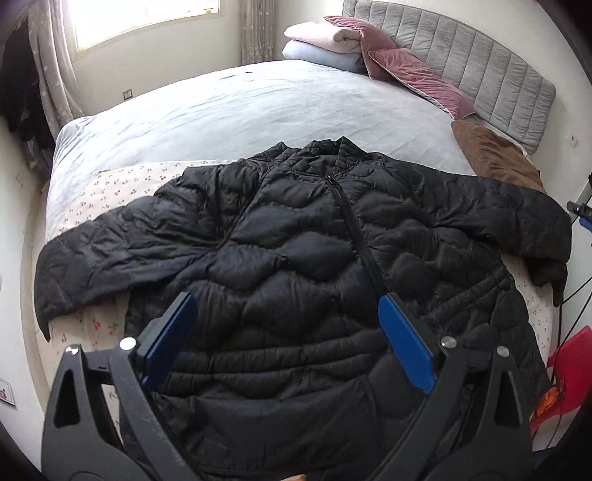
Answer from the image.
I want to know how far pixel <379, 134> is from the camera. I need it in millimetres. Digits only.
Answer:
533
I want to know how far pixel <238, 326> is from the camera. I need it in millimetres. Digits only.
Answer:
208
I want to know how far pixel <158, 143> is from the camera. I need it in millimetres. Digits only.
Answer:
467
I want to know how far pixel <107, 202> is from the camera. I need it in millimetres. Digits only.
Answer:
331
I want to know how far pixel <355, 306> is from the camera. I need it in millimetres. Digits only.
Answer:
228
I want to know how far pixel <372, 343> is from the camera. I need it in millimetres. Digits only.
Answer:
203
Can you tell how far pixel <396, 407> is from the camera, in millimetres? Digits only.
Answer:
154
